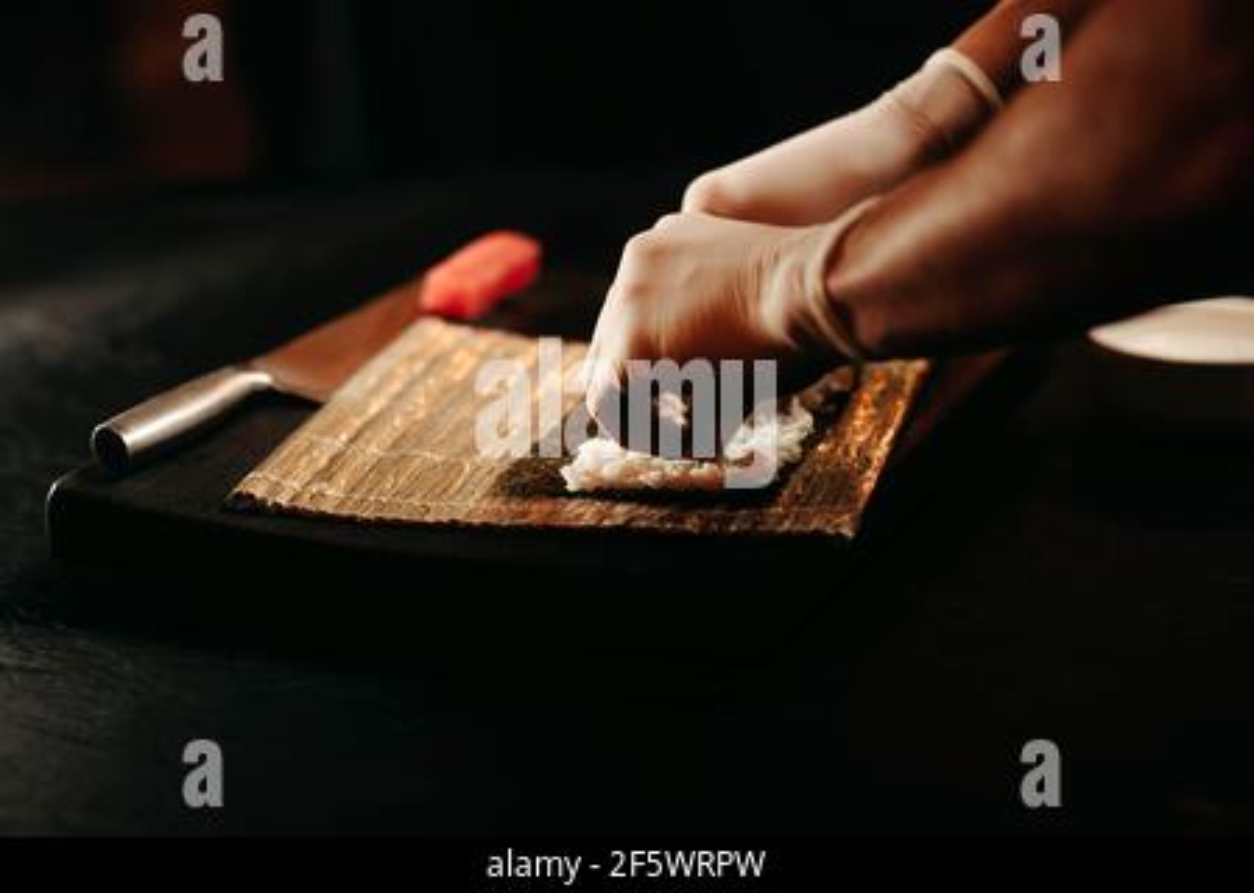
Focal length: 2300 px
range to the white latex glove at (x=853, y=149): 0.91 m
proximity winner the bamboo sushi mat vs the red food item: the bamboo sushi mat
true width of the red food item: 0.03 m
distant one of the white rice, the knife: the knife
